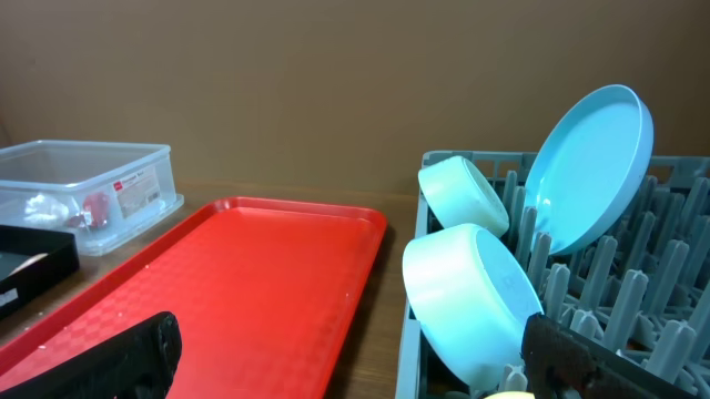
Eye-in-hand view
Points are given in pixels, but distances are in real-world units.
How far would I have to move to get from the point at <709, 267> to the point at <462, 346> in a straight line? No need to be exact. Don't use digits. Three hundred thirty-nine millimetres
Less than 420 millimetres from the camera: is that where the point at <446, 254> is? Return a boolean. True
For the point at <578, 177> and the point at <462, 346>, whose distance to the camera is larger? The point at <578, 177>
